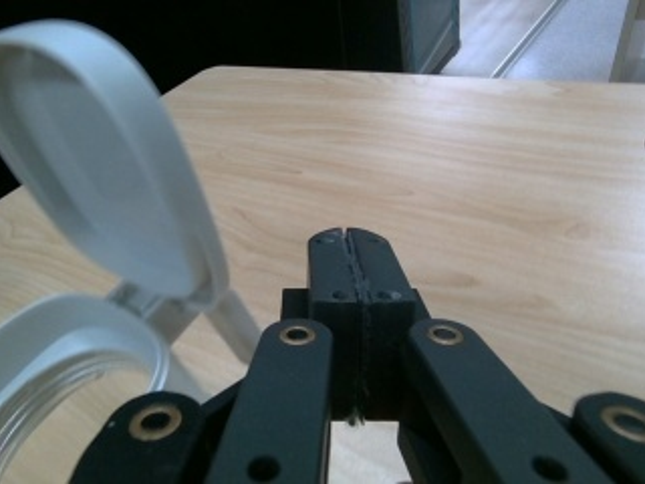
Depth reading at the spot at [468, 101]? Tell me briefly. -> About 38.8 cm from the camera.
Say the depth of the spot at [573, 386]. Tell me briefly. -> Somewhere near 19.0 cm.
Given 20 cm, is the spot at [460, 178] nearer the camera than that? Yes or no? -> no
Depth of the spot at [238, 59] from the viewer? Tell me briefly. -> Somewhere near 108.4 cm.
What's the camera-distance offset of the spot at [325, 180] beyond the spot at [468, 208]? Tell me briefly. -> My estimate is 5.7 cm.
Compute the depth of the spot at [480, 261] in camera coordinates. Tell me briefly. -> Approximately 25.2 cm.
